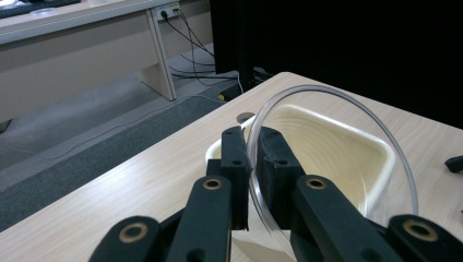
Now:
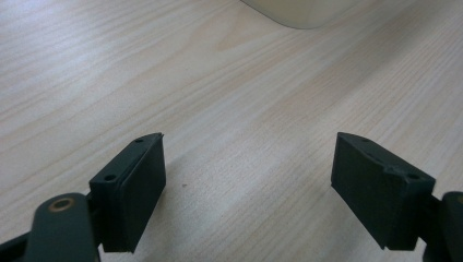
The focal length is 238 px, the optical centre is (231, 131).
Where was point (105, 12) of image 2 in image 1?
out of view
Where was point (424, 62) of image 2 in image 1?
out of view
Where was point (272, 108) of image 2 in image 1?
out of view
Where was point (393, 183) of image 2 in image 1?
on the gripper
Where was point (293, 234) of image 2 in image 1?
out of view
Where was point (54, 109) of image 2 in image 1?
out of view
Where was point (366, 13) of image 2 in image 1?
out of view
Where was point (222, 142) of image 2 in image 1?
out of view
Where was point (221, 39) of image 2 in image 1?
out of view
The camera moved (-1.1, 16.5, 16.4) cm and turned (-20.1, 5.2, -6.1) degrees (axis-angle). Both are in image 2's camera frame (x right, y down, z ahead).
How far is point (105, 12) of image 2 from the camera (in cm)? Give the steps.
Match in image 1: out of view, so can't triangulate
Estimated depth ≈ 16.2 cm
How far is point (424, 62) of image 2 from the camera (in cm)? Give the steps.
Match in image 1: out of view, so can't triangulate
Estimated depth ≈ 16.1 cm
